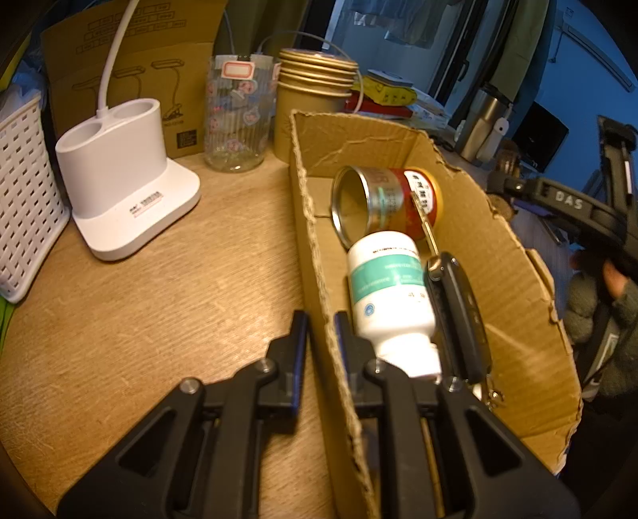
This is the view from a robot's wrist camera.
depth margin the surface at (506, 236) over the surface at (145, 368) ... 27 millimeters
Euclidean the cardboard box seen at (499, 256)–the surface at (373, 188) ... 93 millimeters
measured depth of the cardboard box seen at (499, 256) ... 126 millimeters
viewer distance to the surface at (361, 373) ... 77 millimeters
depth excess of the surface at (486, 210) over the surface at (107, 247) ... 21 millimeters
